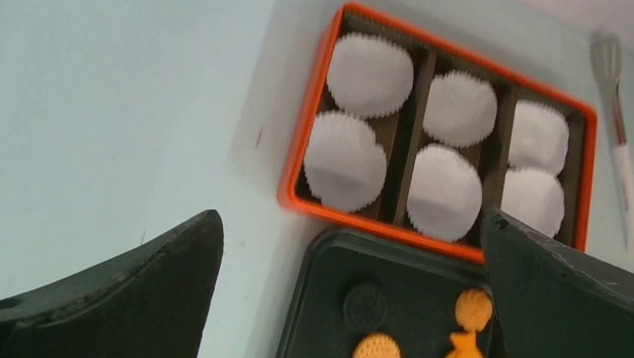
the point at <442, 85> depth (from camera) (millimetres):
461
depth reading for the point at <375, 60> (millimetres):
447
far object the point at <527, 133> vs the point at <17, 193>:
point at <527, 133>
